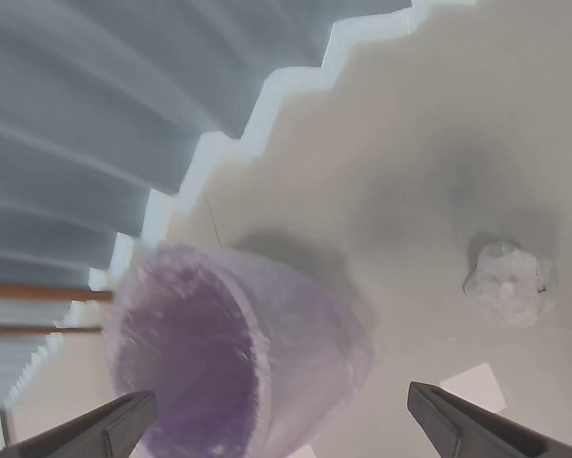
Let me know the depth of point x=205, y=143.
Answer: About 618 mm.
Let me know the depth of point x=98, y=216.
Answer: About 549 mm.
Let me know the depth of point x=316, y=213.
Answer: About 446 mm.
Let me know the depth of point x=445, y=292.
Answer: About 319 mm.
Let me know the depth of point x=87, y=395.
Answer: About 709 mm.
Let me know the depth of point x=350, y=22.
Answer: About 490 mm.
